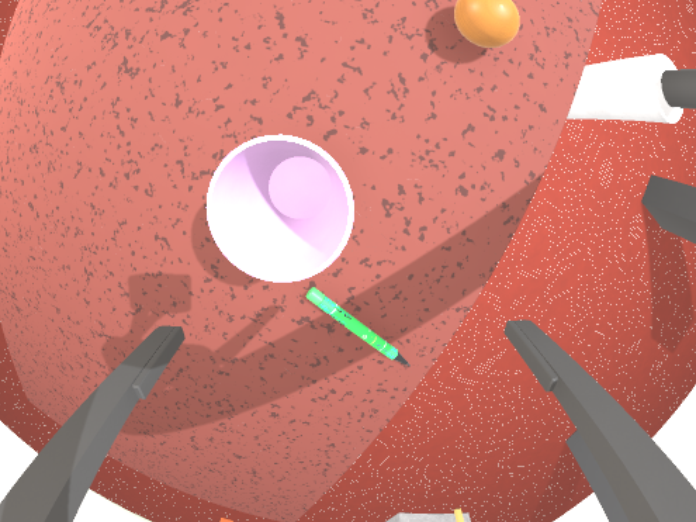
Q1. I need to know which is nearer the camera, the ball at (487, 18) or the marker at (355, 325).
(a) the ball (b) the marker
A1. a

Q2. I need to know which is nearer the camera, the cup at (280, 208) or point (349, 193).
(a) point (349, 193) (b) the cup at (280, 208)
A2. a

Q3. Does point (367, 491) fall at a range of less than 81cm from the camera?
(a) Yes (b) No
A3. b

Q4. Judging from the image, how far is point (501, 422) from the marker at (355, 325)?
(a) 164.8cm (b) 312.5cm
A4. a

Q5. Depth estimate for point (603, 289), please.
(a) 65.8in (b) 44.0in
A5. b

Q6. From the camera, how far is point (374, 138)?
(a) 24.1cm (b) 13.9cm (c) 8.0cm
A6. a

